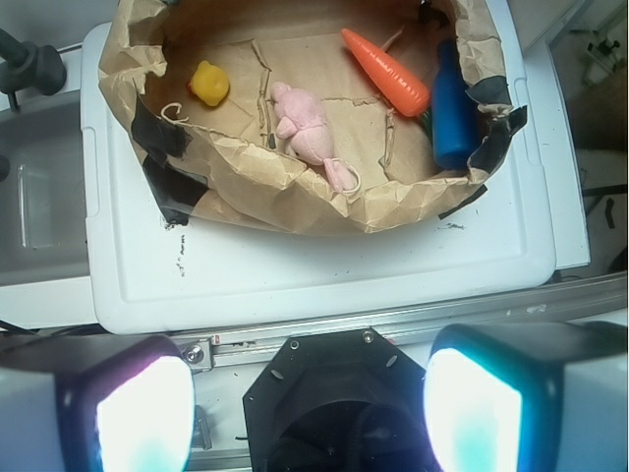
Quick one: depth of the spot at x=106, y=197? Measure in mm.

Close to 292 millimeters.

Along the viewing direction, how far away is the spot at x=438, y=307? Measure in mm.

That's 282 millimeters.

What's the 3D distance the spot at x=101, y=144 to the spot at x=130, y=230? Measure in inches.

Roughly 3.5 inches in a straight line.

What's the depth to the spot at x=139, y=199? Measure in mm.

It's roughly 291 millimeters from the lens.

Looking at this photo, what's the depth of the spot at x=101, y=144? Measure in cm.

Estimated at 29.6 centimeters.

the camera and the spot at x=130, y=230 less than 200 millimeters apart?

No

